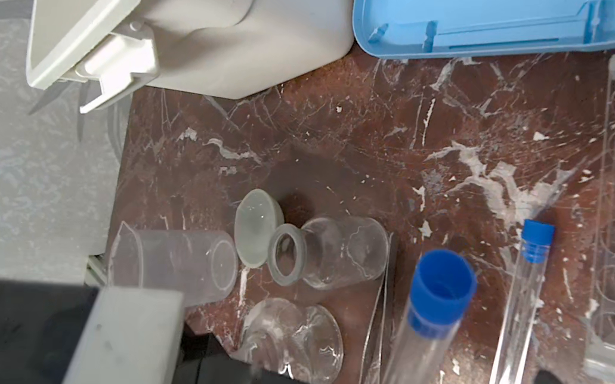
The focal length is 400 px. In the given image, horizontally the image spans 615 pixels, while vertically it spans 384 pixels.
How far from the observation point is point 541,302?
20.8cm

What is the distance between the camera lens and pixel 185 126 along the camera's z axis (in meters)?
0.560

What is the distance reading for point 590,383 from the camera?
18.8cm

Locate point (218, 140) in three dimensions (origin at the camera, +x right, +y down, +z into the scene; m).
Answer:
(-0.097, -0.058, 0.494)

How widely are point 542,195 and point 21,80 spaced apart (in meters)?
0.744

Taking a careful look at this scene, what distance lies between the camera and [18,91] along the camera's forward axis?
27.09 inches

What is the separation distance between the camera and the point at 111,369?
10.5 centimetres

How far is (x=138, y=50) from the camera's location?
10.77 inches

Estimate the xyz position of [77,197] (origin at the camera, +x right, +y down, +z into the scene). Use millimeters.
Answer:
(-366, 3, 767)

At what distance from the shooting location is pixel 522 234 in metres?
0.207

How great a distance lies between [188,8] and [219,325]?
317mm

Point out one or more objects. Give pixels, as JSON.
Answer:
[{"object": "beaker", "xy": [167, 257]}]

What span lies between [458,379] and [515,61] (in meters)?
0.188

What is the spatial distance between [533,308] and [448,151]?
0.104 m

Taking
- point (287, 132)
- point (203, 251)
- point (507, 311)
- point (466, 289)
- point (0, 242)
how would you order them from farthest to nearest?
1. point (0, 242)
2. point (203, 251)
3. point (287, 132)
4. point (507, 311)
5. point (466, 289)

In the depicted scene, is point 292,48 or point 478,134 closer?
point 478,134

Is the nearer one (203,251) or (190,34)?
(190,34)

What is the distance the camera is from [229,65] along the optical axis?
343 mm
